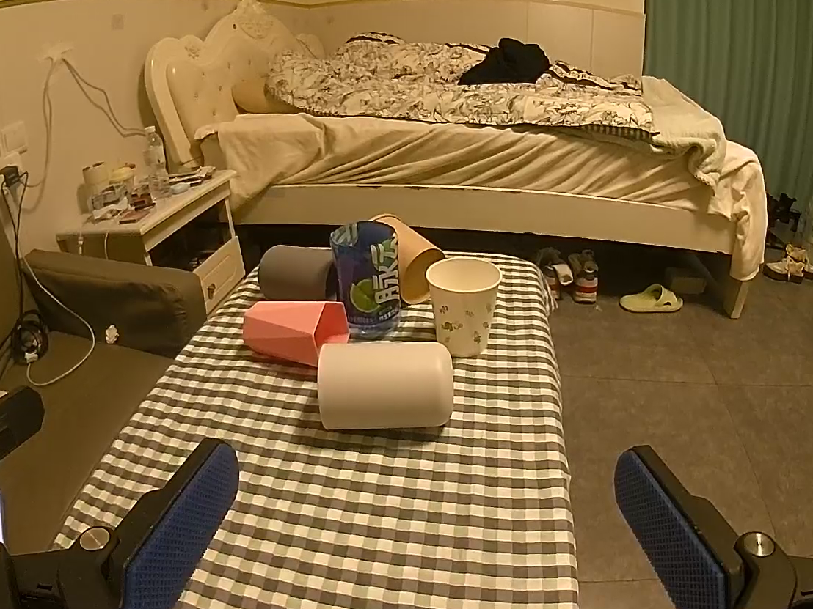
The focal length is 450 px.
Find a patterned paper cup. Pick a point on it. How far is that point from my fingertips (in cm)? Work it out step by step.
Where the fingertips would meet: at (433, 437), depth ≈ 12.9 cm
Patterned paper cup: at (463, 307), depth ≈ 41.2 cm
Forward = object depth − fingertip depth = 41.2 − 12.9 = 28.3 cm
Right of the fingertips ≈ 3.0 cm
Down from the fingertips ≈ -4.2 cm
Distance = √(forward² + right² + down²) = √(28.3² + 3.0² + (-4.2)²) = 28.8 cm
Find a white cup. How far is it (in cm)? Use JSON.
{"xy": [386, 386], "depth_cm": 33.5}
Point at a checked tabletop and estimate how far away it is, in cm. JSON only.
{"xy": [356, 555], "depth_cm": 27.0}
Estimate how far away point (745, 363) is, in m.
1.19
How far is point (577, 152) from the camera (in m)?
1.23
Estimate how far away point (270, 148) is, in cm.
135.8
